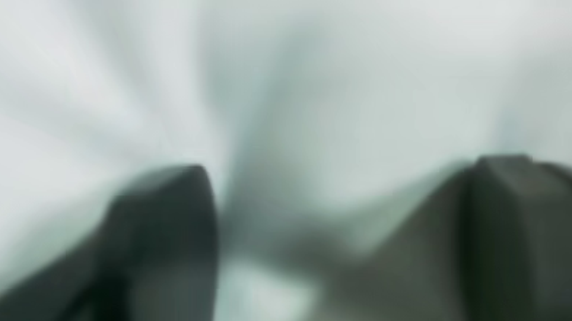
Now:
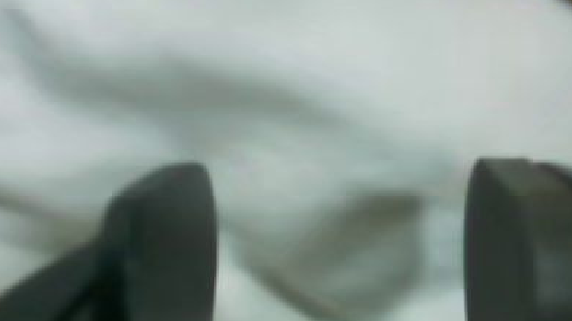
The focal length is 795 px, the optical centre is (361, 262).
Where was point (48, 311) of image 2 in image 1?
on the gripper
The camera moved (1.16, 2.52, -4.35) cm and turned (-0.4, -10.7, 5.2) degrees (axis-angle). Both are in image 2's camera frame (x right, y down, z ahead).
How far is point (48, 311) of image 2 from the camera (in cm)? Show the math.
Match in image 1: it moves with the camera, so can't triangulate
Depth ≈ 8.6 cm
